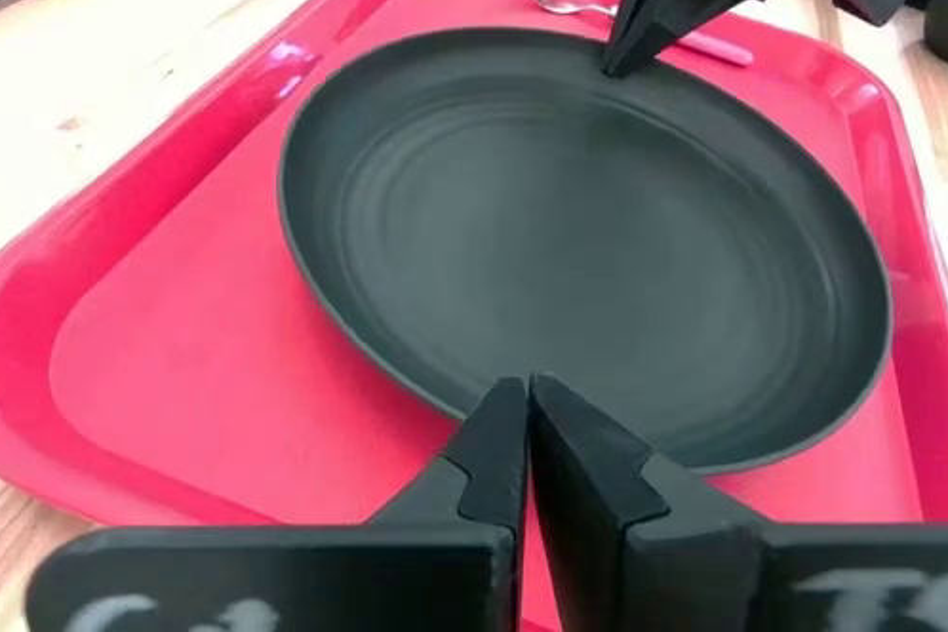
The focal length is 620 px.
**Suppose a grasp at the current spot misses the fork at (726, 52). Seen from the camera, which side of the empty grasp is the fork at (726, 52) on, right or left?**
right

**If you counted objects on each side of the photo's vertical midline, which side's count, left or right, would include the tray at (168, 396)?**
left

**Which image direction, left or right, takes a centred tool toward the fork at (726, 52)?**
right

